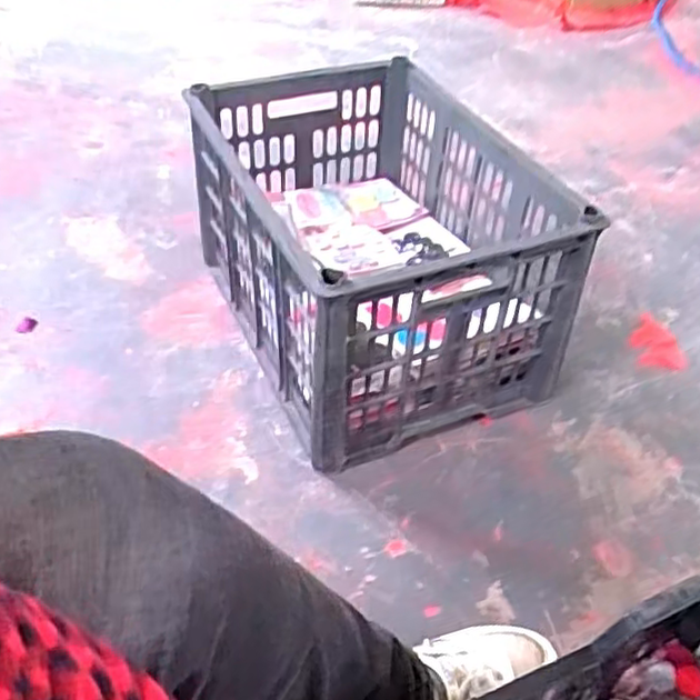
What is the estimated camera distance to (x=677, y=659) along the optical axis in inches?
20.66

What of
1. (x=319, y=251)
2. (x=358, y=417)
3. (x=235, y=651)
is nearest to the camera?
(x=235, y=651)

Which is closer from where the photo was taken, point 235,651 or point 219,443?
point 235,651

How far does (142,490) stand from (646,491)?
0.70 meters

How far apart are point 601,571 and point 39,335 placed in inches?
30.77

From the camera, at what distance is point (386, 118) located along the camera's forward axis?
3.610 ft

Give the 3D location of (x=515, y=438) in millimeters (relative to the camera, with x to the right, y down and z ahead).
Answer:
(203, 109, 924)

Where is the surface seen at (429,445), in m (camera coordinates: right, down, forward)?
(0.096, 0.115, 0.911)

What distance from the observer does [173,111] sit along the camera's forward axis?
1.53 metres

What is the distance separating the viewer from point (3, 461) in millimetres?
320

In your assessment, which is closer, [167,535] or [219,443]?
[167,535]

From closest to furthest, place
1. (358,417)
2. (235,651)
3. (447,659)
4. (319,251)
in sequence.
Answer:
1. (235,651)
2. (447,659)
3. (358,417)
4. (319,251)

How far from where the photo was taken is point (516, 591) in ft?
2.52

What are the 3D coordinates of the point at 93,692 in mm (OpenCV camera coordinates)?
(-88, 118, 257)

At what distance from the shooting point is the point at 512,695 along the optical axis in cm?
47.6

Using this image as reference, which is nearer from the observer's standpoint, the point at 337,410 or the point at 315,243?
the point at 337,410

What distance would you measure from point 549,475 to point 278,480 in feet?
1.04

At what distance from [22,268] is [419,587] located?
76.9 cm

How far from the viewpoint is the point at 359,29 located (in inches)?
73.86

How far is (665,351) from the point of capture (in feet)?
3.43

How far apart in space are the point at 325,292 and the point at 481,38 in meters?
1.35

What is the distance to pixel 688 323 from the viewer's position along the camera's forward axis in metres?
1.09

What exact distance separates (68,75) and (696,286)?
4.463 ft
